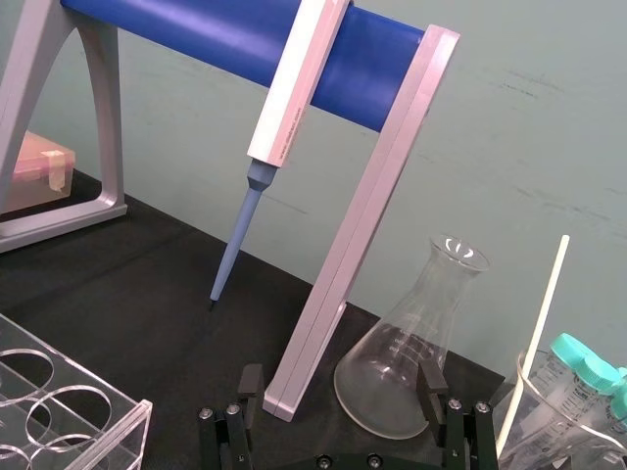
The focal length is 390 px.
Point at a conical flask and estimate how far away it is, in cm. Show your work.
Pixel: (377, 372)
Edge pixels: (368, 430), (443, 235)
Size in the image = √((443 - 368)² + (430 - 235)²) = 209 px
Physical size ≈ 15.4 cm
Distance = focal length · physical size / size in the image = 390 · 15.4 / 209 = 28.7 cm
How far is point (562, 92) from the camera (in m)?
0.524
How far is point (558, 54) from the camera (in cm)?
51.2
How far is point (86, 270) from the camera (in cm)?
34.6
